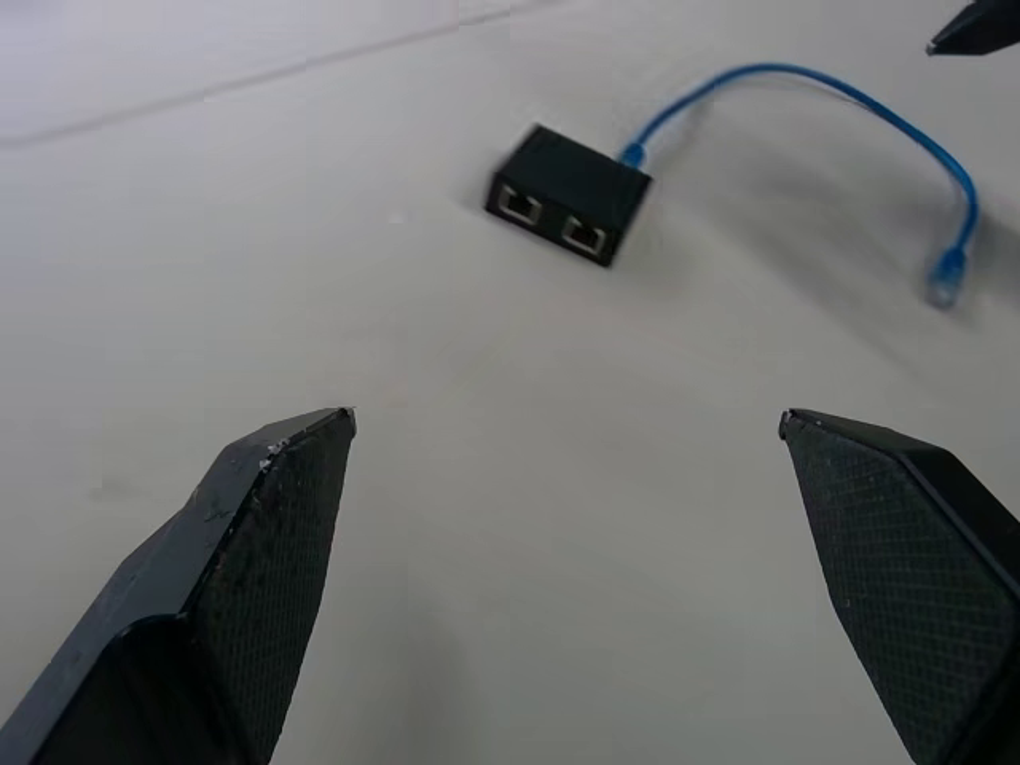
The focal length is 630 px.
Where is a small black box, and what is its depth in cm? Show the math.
Location: (558, 190)
Opposite edges: (504, 164), (630, 222)
Size in pixels = √((630 - 504)² + (222 - 164)²) = 139 px
Physical size ≈ 5.1 cm
Depth = focal length · physical size / size in pixels = 630 · 5.1 / 139 = 23.1 cm
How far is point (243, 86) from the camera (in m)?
0.254
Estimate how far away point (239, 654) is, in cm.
6.3
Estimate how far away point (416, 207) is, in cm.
23.5
